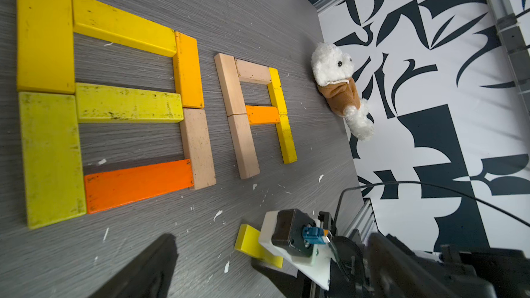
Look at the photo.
forward fingertip travel left to the yellow block near x=45, y=35: 11 cm
sideways and up-down fingertip shift to the yellow plank near x=100, y=21: left by 16 cm, then up by 9 cm
end effector approach offset of the orange plank near x=114, y=188: 7 cm
TCP correction for the yellow block near x=45, y=35: left by 17 cm, then up by 8 cm
the yellow plank near x=100, y=21 approach depth from fingertips: 15 cm
required lateral move for the orange plank near x=114, y=188: left
